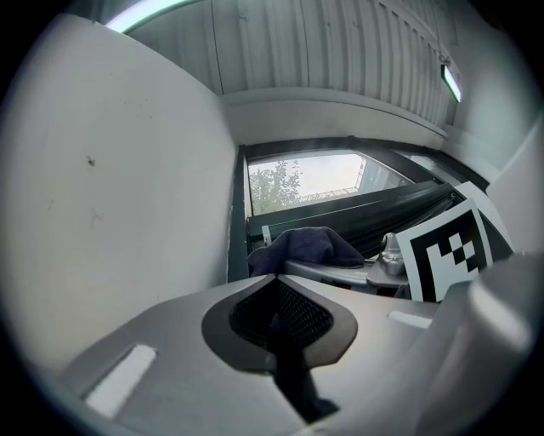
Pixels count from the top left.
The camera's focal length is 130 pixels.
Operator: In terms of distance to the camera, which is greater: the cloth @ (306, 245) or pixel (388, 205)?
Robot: Pixel (388, 205).
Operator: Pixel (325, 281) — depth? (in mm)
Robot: 99 mm.
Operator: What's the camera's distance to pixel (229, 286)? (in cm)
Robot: 8 cm.
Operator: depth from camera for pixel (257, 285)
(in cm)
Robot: 9 cm.
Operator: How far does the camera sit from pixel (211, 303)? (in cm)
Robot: 6 cm.
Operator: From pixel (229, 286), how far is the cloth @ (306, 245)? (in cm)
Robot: 10 cm.
